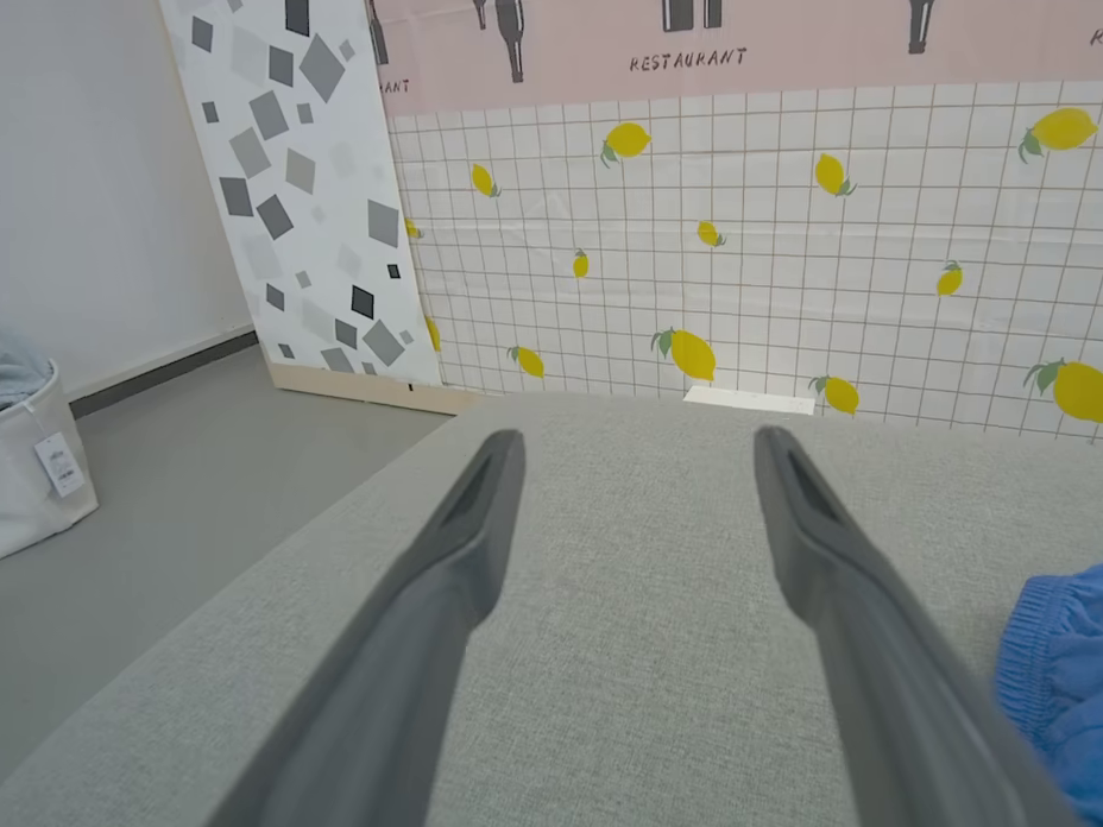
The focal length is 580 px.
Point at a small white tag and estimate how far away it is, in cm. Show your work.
Position in the image: (55, 455)
Edge pixels: (46, 438), (74, 491)
Span in pixels = √((74 - 46)² + (491 - 438)²) = 60 px
Actual span ≈ 10.8 cm
Depth = focal length × actual span / span in pixels = 580 × 10.8 / 60 = 104.4 cm
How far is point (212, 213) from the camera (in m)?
1.673
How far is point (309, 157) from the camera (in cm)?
114.0
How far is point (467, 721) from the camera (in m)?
0.250
